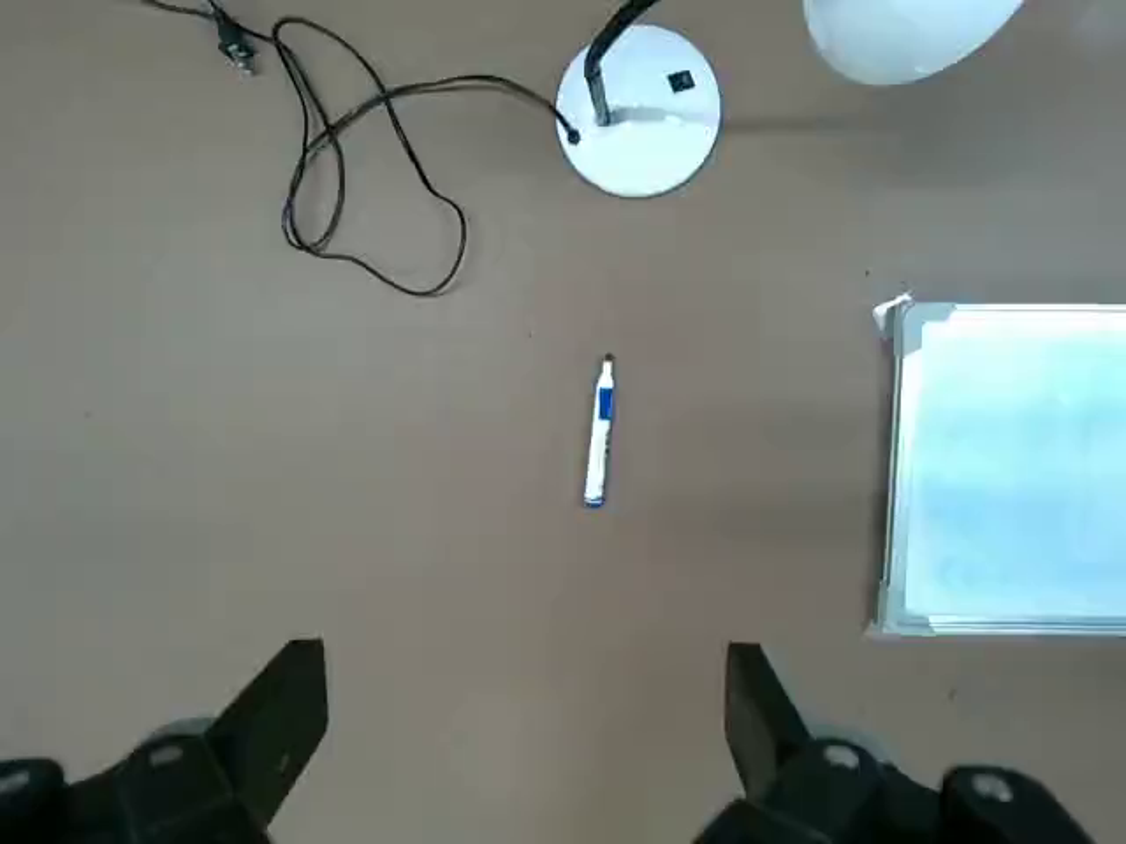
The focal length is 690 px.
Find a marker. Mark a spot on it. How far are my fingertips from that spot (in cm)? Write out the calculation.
Where the fingertips would meet: at (529, 653), depth ≈ 15.6 cm
Marker: at (599, 435), depth ≈ 61.0 cm
Forward = object depth − fingertip depth = 61.0 − 15.6 = 45.4 cm
Right of the fingertips ≈ 3.8 cm
Down from the fingertips ≈ -4.8 cm
Straight-line distance = √(forward² + right² + down²) = √(45.4² + 3.8² + (-4.8)²) = 45.8 cm
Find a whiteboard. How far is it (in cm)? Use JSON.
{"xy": [1003, 465], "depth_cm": 59.4}
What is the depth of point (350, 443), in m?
0.627
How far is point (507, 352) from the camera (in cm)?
61.4
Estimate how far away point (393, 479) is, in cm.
62.8
